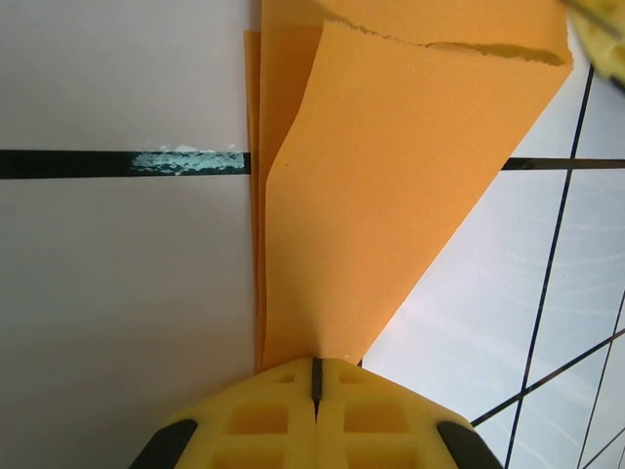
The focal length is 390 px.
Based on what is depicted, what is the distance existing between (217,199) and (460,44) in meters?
0.074

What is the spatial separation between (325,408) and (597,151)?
0.155 m

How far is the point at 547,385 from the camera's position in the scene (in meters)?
0.184

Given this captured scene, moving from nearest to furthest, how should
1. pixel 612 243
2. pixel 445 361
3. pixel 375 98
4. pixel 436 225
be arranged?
pixel 375 98 < pixel 436 225 < pixel 445 361 < pixel 612 243

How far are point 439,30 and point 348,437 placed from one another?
0.294 feet

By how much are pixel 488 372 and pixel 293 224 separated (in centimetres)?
11.2

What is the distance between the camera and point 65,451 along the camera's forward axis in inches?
2.64

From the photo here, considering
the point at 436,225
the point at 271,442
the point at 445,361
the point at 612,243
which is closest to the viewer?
the point at 271,442

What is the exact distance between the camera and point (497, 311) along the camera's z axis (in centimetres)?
13.9

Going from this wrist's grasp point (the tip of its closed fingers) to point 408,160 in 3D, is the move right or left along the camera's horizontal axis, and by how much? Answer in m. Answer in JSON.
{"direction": "right", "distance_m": 0.023}

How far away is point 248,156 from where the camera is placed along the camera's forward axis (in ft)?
0.239

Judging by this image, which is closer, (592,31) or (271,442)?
(271,442)

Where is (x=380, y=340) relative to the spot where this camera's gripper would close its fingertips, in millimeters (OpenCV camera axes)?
(18, -5, 13)

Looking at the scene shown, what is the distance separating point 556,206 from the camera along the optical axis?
0.476ft

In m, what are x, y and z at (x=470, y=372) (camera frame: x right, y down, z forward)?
(0.058, 0.049, 0.139)

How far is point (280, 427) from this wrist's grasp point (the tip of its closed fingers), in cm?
2.3

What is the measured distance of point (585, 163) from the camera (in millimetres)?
150

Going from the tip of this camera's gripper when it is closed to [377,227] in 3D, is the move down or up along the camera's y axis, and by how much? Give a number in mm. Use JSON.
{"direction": "up", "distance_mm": 37}

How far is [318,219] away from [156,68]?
0.139ft

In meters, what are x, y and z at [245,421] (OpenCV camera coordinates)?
(-0.012, 0.035, 0.073)

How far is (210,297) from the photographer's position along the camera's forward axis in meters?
0.075

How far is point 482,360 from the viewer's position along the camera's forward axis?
142 millimetres

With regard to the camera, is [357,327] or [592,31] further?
[592,31]

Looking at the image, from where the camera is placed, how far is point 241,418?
2.83 inches

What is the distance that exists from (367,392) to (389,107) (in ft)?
0.201

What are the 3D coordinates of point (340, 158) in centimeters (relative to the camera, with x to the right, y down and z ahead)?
(0.6, -1.7, 8.4)

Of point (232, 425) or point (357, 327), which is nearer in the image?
point (232, 425)
